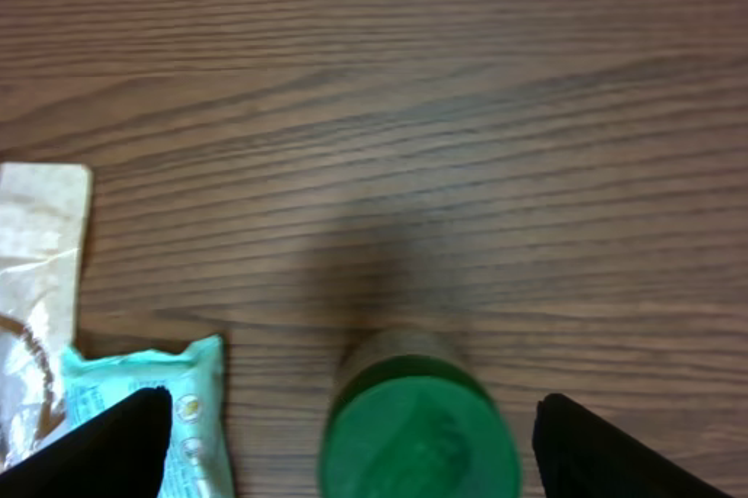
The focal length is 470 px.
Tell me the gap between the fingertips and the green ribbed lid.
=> 53 millimeters
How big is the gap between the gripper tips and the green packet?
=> 168 millimeters
